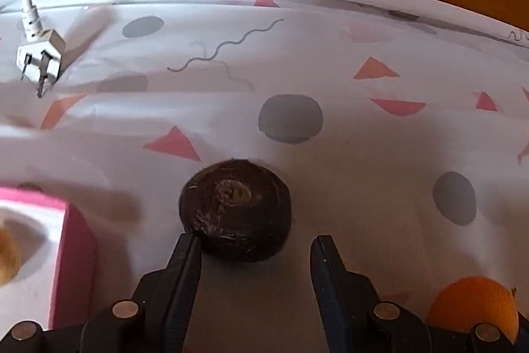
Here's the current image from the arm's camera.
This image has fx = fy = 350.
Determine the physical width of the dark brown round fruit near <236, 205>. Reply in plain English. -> Maybe 43mm.
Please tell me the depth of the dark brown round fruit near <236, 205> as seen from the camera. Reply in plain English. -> About 127mm from the camera.
